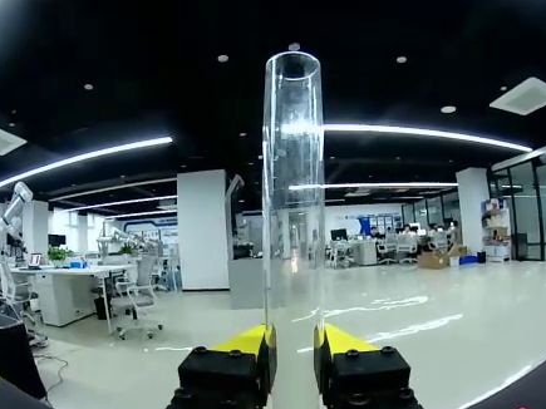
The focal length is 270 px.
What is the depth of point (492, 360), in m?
1.55
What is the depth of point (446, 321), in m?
2.58
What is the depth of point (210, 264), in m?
4.82
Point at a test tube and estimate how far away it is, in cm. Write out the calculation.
Location: (291, 254)
Edge pixels: (265, 277), (321, 277)
Size in pixels = 321 - 265 = 56 px
Physical size ≈ 2.0 cm
Distance = focal length * physical size / size in pixels = 270 * 2.0 / 56 = 9.6 cm
